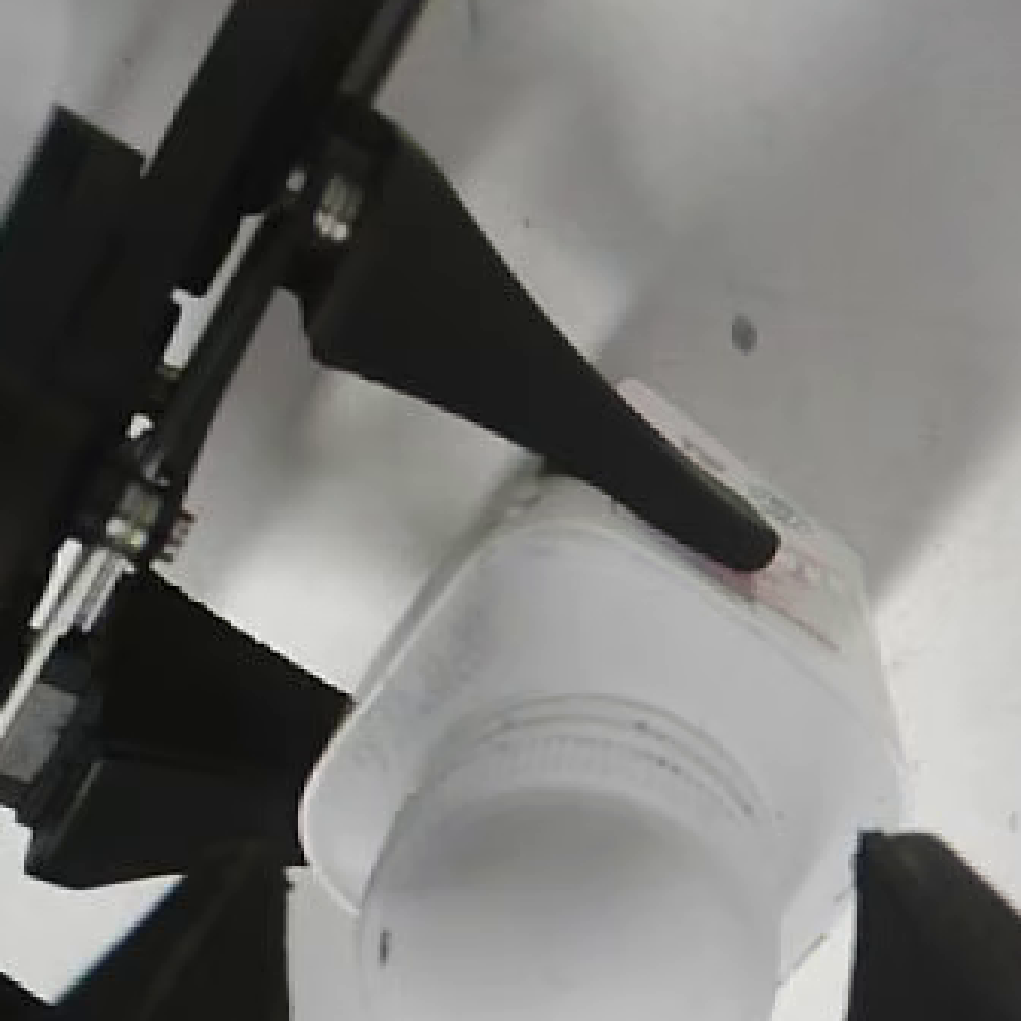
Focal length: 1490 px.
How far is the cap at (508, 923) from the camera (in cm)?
13.3
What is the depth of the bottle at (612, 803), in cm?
16.0
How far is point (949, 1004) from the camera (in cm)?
9.4
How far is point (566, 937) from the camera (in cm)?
13.1
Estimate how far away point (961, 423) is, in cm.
23.7
